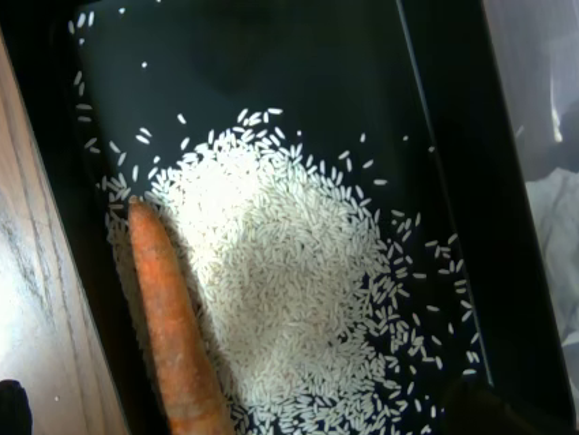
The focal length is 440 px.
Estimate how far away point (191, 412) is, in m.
0.19
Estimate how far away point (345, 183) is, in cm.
21.5
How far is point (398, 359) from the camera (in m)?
0.23
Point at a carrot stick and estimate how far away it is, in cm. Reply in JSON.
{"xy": [200, 427], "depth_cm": 18.6}
